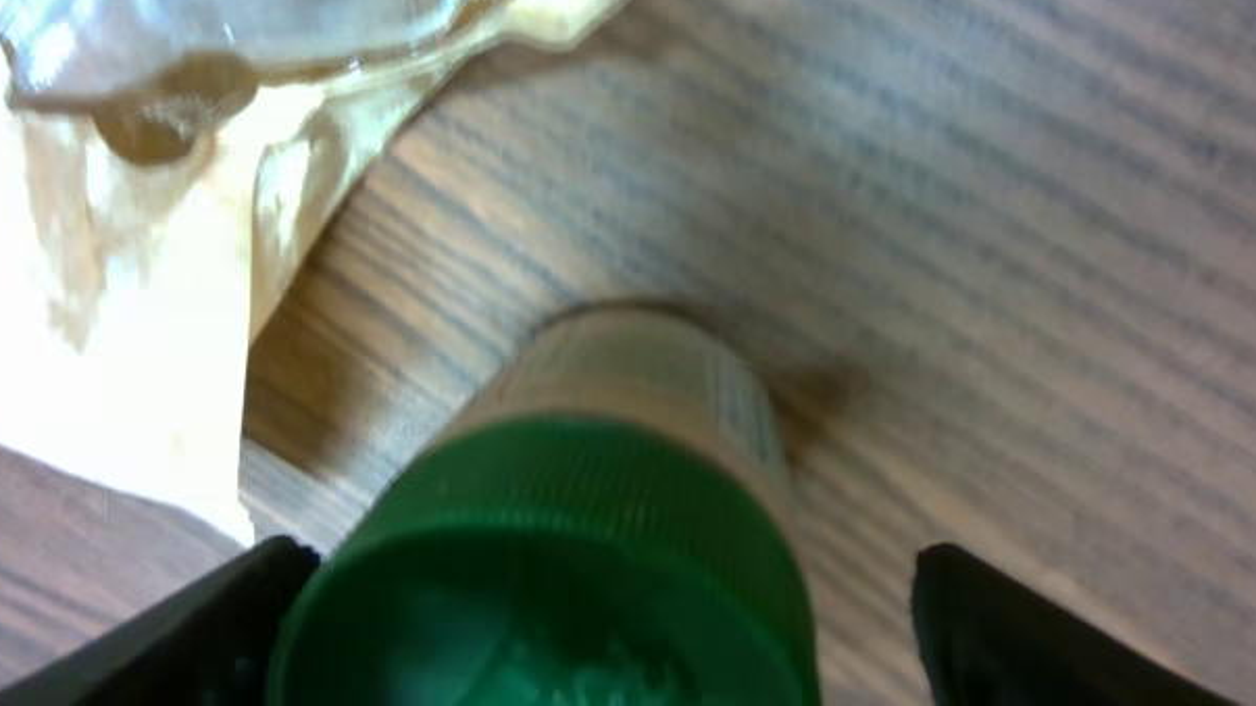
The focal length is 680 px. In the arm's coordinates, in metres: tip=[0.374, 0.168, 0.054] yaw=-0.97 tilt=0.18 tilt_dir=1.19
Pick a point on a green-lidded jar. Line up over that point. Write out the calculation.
Green-lidded jar: pixel (563, 571)
Spot straight below the gripper: (658, 409)
Gap right in the image ≈ -0.004 m
Gap up in the image ≈ 0.017 m, ignoring height (the point only appears below the landing spot because of the viewpoint)
Image right, in the arm's axes = (cos(yaw), sin(yaw)) = (cos(-0.97), sin(-0.97)) = (0.565, -0.825)
Image up, in the arm's axes = (-sin(yaw), cos(yaw)) = (0.825, 0.565)
Move = gap right · image right + gap up · image up = -0.004 · (0.565, -0.825) + 0.017 · (0.825, 0.565) = (0.012, 0.013) m
Goal = tip + move = (0.374, 0.168) + (0.012, 0.013) = (0.386, 0.181) m
Length of the move = √(0.012² + 0.013²) = 0.018 m
Lined up before moving (within 0.02 m)? 0.018 < 0.02, so yes
